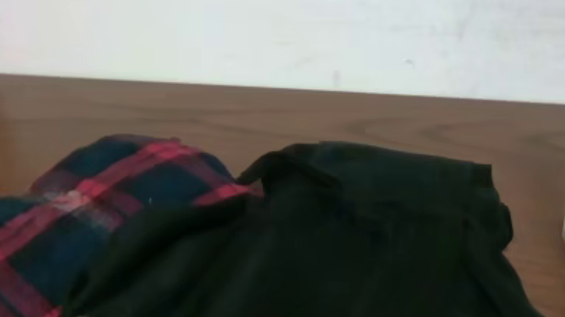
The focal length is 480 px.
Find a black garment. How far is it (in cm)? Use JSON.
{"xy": [333, 289], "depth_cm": 27.2}
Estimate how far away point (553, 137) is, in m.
0.517
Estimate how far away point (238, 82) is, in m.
0.621
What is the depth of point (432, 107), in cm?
57.5
